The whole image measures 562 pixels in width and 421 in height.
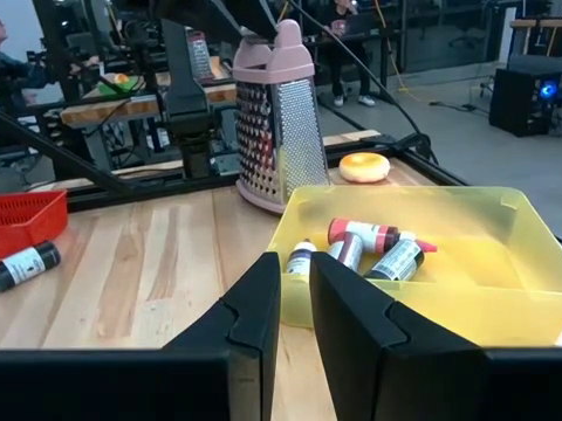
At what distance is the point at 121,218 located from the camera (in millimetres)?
609

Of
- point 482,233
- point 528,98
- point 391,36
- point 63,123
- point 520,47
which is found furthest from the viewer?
point 391,36

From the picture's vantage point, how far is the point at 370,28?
3864 millimetres

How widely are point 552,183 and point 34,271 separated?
2727 millimetres

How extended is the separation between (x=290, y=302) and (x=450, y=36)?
4.873m

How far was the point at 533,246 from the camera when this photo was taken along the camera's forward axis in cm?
38.7

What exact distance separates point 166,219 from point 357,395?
55.3 cm

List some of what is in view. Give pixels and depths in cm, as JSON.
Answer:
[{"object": "black bottle", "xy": [11, 271], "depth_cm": 44.9}, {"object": "orange donut", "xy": [365, 167], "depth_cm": 63.3}, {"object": "metal grater", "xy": [275, 117], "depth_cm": 50.4}]

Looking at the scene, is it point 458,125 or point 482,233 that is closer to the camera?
point 482,233

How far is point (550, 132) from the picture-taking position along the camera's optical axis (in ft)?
10.089

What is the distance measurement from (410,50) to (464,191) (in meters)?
4.487

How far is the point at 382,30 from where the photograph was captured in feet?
12.595

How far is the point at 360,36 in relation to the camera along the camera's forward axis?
149.41 inches

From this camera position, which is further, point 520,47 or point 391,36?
point 391,36

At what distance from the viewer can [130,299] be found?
42.0cm

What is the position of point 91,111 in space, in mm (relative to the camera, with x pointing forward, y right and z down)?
(1603, -809, -423)

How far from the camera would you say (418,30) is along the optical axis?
4276 millimetres

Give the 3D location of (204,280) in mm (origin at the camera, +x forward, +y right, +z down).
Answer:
(443, -90, 81)
